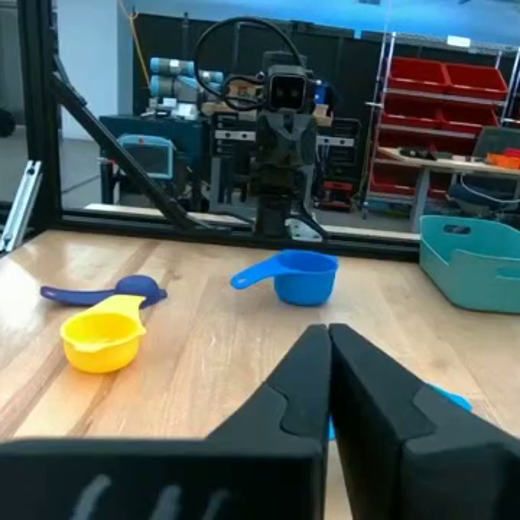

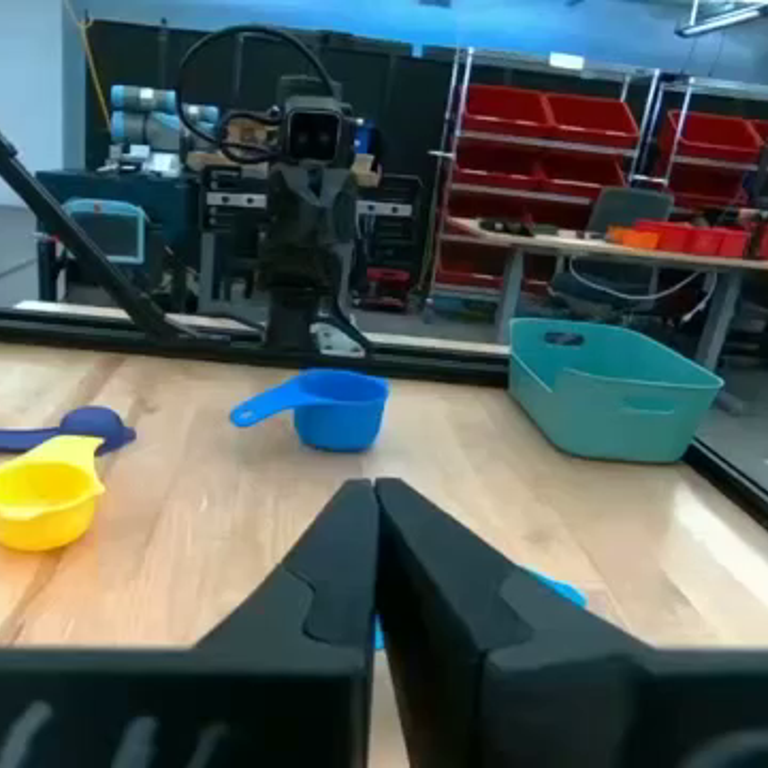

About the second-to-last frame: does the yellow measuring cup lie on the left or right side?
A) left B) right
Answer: A
